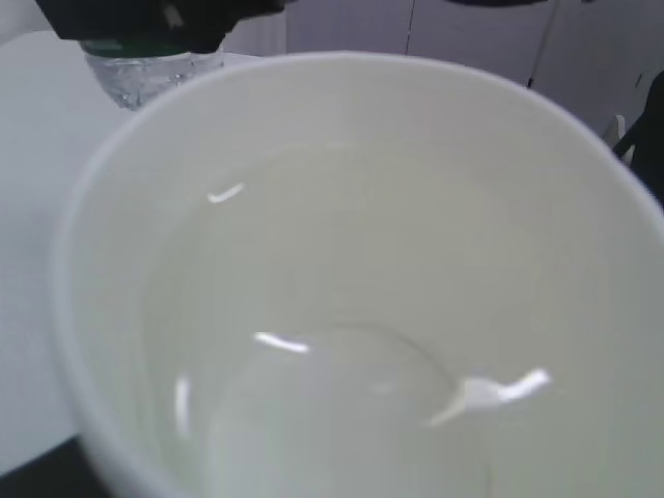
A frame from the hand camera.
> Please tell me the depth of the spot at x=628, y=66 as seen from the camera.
1.419 metres
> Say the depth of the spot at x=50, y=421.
0.231 metres
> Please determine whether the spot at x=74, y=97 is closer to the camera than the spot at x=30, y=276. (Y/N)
N
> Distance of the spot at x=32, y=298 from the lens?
0.285 metres
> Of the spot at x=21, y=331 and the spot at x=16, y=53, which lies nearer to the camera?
the spot at x=21, y=331
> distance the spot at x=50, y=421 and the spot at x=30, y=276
0.101 metres
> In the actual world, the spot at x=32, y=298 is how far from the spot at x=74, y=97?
0.249 metres
